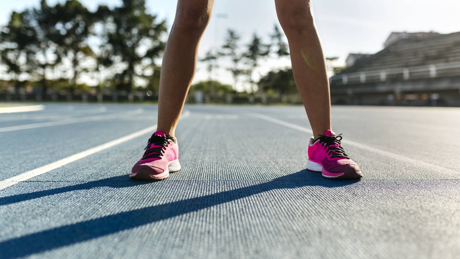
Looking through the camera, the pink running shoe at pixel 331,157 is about 1.2 meters away.
